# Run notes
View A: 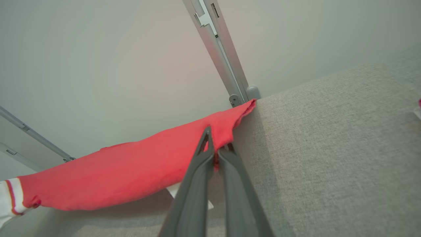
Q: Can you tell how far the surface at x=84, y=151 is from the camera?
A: Its depth is about 33.2 in.
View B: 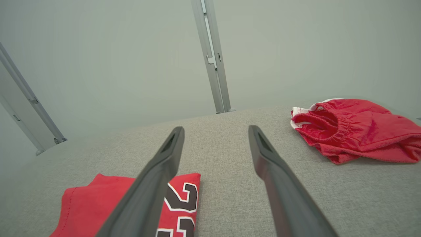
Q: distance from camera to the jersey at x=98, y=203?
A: 9.0 in from the camera.
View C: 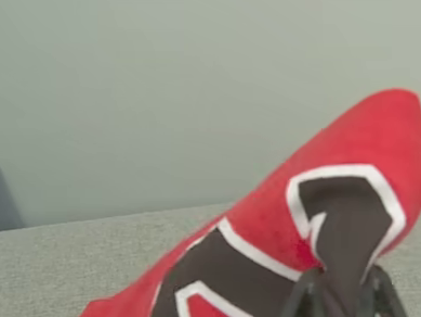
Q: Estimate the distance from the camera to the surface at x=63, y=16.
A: 22.1 in or so.
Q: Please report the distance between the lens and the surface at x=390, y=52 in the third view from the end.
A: That's 16.9 in.
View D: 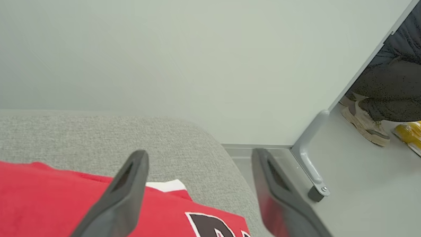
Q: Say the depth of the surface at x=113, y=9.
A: I'd estimate 18.7 in.
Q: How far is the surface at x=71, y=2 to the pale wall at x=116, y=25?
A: Just about 3.3 in.
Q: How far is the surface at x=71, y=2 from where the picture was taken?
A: About 17.3 in.
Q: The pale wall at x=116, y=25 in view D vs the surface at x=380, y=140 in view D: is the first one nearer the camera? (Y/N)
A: Y
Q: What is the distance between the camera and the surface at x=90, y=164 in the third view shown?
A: The camera is 26.3 in from the surface at x=90, y=164 in the third view shown.
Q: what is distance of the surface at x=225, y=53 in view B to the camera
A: Roughly 26.8 in.
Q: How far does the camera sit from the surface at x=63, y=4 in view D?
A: Around 17.2 in.
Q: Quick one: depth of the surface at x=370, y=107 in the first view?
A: 6.5 in or so.
